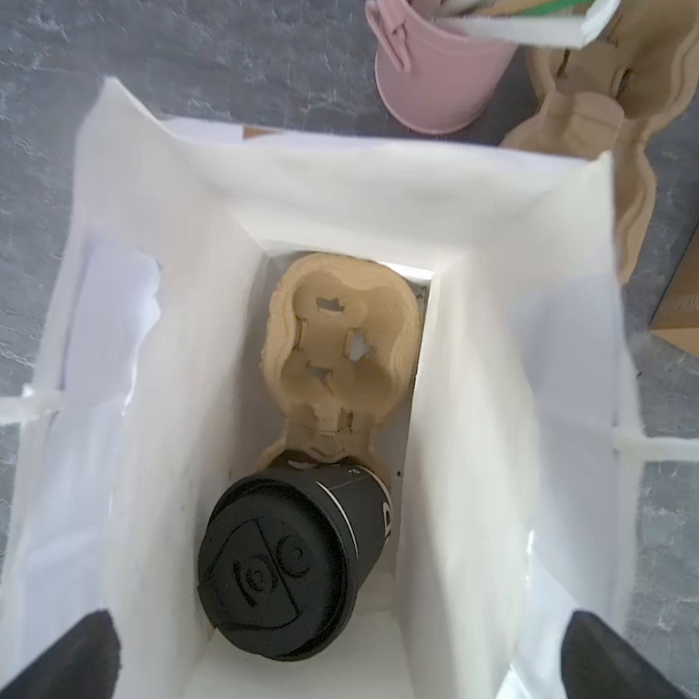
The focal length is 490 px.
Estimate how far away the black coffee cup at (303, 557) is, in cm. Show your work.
Actual size ~ 8.1 cm
Endpoints: (212, 514), (360, 585)
Apparent size = sqrt((360 - 212)**2 + (585 - 514)**2) = 164 px
Depth = focal length * actual size / apparent size = 490 * 8.1 / 164 = 24.2 cm
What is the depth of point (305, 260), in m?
0.298
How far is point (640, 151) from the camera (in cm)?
31.4
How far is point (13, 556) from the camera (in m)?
0.123
